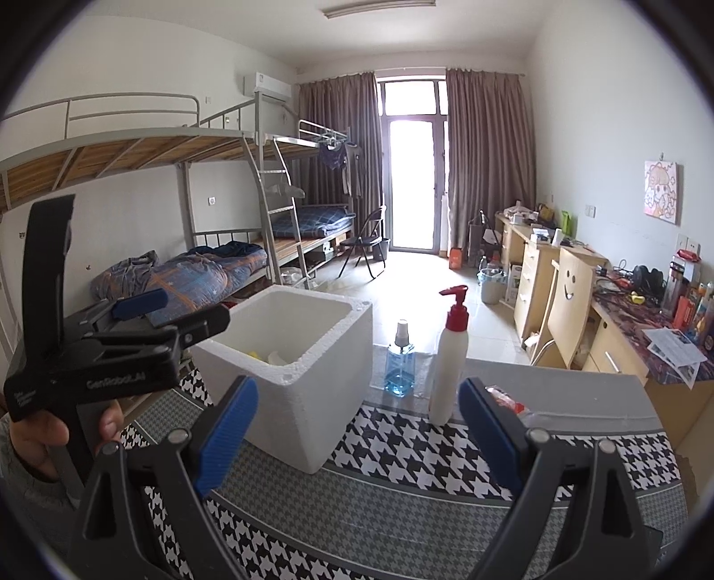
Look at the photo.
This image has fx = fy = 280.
Q: What is the distance between the camera and the spot at column 548, row 342? A rough figure will do.
A: Roughly 4 feet.
Q: What is the distance between the camera and the spot at column 486, row 329? A rough figure will do.
A: Roughly 7 feet.
Q: What is the distance between the camera and the spot at column 533, row 249? A rough figure will do.
A: Roughly 5 feet.
Q: What is the distance between the camera and the spot at column 358, row 307? A rough figure will do.
A: Roughly 1 foot.
Q: What is the distance between the camera and the spot at column 513, row 96? A rough figure will do.
A: Roughly 8 feet.
